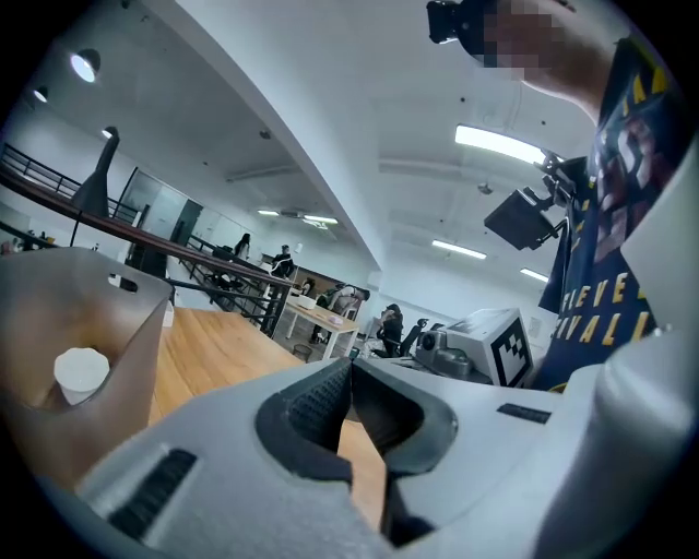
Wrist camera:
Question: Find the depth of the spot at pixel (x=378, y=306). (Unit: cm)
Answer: 470.6

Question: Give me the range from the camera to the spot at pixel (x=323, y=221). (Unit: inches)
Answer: 183.1

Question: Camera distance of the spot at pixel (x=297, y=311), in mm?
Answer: 1898

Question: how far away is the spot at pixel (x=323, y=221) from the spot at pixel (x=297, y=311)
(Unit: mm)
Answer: 3454

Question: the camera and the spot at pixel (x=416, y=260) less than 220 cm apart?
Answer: no

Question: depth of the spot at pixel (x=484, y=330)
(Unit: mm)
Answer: 112

